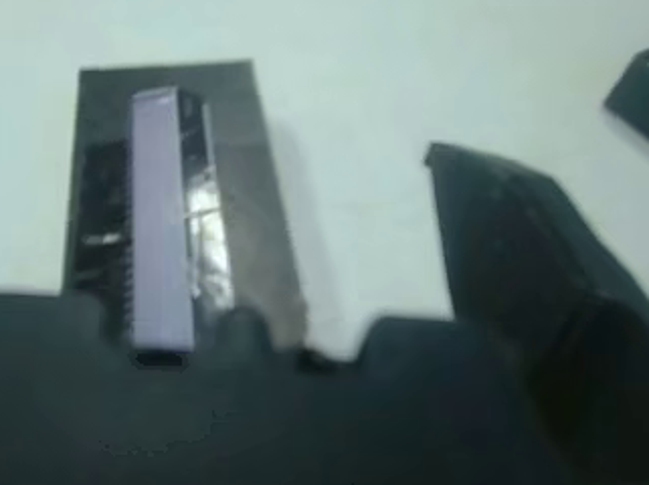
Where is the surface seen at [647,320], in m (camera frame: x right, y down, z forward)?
(0.036, 0.009, 0.077)

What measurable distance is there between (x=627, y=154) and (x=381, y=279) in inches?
3.86

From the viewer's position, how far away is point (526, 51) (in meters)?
0.24

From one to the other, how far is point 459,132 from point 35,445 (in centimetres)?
18.8

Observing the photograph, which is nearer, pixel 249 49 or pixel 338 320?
pixel 338 320

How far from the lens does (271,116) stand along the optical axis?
204 mm

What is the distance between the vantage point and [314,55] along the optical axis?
22.5 centimetres

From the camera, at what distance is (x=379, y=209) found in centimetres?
18.8

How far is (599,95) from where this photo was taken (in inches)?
9.07

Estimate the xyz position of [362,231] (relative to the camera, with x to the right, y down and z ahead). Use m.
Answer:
(0.011, -0.003, 0.183)

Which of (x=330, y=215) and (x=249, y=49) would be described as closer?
(x=330, y=215)

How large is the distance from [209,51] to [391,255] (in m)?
0.11

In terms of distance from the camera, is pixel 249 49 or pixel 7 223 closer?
pixel 7 223

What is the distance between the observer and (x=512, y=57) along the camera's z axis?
238 mm

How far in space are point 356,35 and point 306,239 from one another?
0.10 m

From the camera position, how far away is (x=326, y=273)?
6.82 inches

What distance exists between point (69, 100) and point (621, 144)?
18.7 centimetres

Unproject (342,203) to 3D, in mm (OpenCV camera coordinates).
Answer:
(5, -12, 188)

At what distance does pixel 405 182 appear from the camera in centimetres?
19.6

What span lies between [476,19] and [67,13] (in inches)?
6.51

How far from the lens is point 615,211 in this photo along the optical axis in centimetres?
19.9
